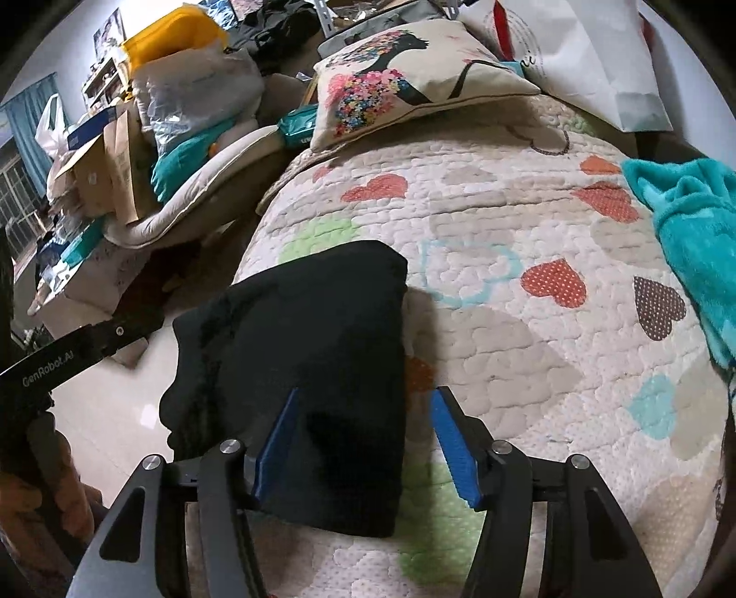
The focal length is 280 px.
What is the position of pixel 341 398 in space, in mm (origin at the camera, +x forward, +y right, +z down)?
(139, -12, 41)

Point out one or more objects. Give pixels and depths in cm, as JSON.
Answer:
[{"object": "pants", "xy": [299, 345], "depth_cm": 15.4}]

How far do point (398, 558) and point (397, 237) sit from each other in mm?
282

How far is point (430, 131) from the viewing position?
38.3cm

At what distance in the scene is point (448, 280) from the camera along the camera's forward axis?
242 mm

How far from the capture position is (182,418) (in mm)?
153

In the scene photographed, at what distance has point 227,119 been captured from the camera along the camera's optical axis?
1.761ft

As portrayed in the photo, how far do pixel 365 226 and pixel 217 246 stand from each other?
1117 millimetres

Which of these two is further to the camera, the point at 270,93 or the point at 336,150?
the point at 270,93

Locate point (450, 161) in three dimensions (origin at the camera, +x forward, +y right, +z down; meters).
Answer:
(0.356, 0.126, -0.227)

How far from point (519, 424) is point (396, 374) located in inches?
3.57

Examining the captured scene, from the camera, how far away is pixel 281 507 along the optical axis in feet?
0.38

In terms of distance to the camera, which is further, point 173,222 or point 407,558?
point 173,222

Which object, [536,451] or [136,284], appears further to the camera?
[136,284]

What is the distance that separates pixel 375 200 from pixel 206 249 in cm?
116.5

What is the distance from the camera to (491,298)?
0.718ft

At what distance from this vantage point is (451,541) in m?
0.12

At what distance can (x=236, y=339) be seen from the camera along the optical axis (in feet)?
0.59
